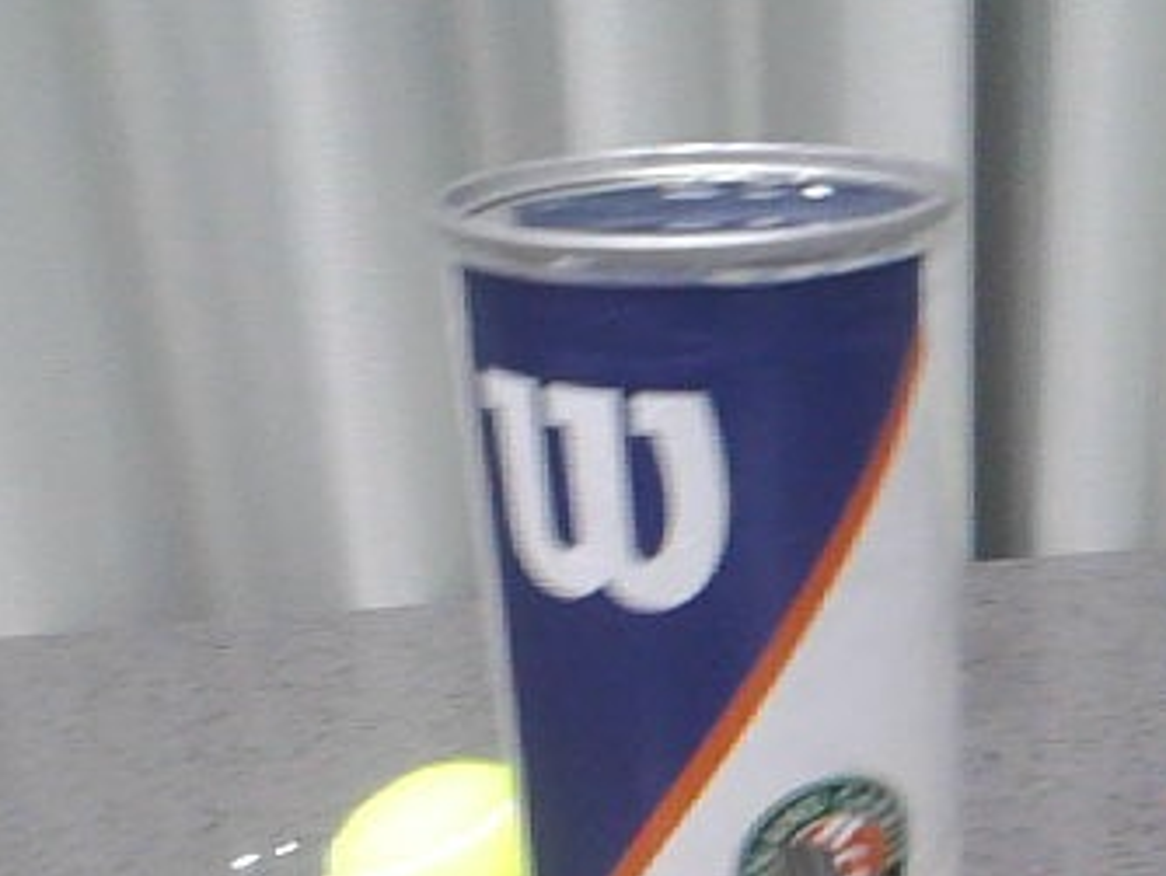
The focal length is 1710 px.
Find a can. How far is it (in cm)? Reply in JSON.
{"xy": [724, 514], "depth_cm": 22.3}
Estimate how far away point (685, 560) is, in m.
0.226
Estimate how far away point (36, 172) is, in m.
0.599
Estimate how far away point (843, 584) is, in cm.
23.1
